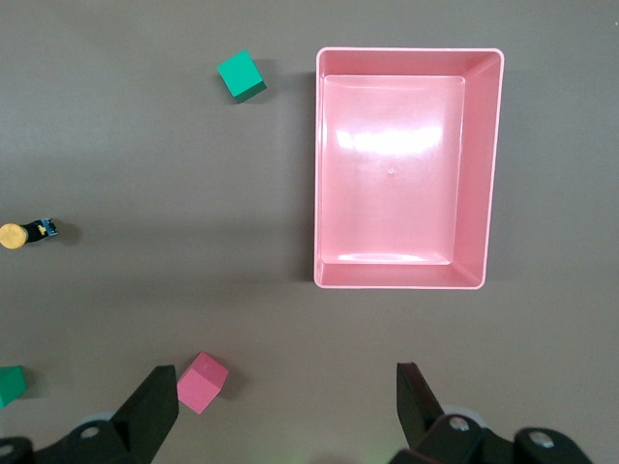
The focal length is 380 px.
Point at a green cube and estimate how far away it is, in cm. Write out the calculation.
Pixel: (242, 76)
Endpoints: (231, 58), (252, 96)
Apparent span = sqrt((252 - 231)**2 + (96 - 58)**2) = 43 px
Physical span ~ 6.0 cm
Depth = focal length * physical span / apparent span = 380 * 6.0 / 43 = 53.0 cm
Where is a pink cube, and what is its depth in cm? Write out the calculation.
Pixel: (198, 386)
Endpoints: (186, 371), (216, 395)
Apparent span = sqrt((216 - 186)**2 + (395 - 371)**2) = 38 px
Physical span ~ 6.1 cm
Depth = focal length * physical span / apparent span = 380 * 6.1 / 38 = 61.0 cm
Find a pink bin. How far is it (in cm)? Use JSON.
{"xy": [407, 116], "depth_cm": 58.3}
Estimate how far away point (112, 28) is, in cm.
56.9
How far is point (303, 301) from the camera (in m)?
0.641
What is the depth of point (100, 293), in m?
0.645
